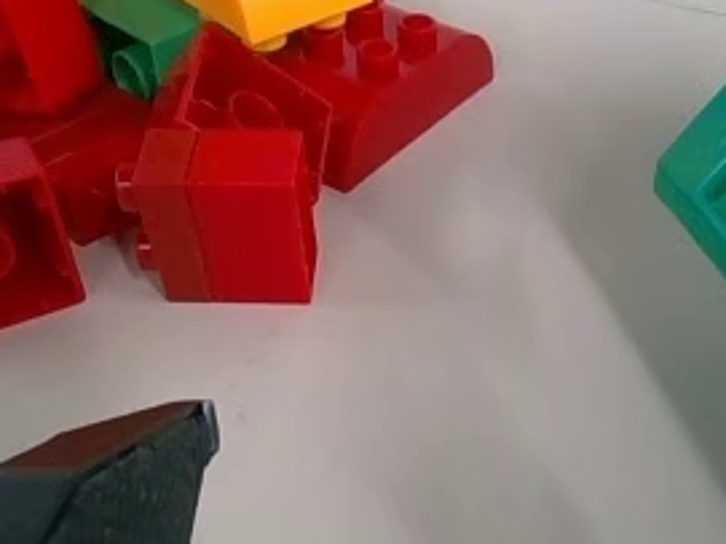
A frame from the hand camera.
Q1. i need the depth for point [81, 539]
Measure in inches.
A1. 3.0 inches

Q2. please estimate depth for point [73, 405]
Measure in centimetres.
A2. 19.5 centimetres

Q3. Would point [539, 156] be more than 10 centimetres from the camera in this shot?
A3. yes

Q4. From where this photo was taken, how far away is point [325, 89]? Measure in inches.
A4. 9.6 inches

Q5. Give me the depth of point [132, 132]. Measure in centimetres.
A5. 22.8 centimetres

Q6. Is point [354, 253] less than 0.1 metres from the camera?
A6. no

